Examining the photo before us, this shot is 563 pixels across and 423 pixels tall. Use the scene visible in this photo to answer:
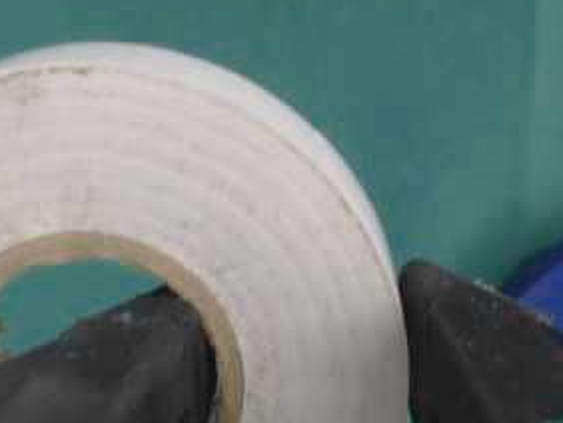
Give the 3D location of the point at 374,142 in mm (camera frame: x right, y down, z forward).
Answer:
(22, -16, 303)

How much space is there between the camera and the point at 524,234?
307 mm

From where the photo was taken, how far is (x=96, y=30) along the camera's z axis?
298mm

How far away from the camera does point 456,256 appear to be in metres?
0.307

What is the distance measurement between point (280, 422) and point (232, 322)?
0.014 meters

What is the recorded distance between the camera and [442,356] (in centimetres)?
12.2

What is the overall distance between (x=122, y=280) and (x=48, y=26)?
6.2 centimetres

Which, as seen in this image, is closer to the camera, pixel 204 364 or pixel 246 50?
pixel 204 364

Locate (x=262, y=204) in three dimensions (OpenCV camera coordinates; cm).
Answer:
(-0.2, -0.1, 13.4)

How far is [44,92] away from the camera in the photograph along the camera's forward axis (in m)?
0.129

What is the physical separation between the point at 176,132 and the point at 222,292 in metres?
0.018

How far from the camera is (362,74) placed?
0.301m

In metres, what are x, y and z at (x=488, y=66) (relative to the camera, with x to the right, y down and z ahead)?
(0.049, -0.034, 0.301)

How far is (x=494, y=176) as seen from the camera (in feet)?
1.000

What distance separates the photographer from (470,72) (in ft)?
0.988

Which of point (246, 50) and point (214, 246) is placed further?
point (246, 50)

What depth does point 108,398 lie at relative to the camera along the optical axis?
0.102 m

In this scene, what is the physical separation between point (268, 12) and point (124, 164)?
6.78 inches

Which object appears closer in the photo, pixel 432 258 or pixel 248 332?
pixel 248 332

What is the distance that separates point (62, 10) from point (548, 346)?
20.1cm
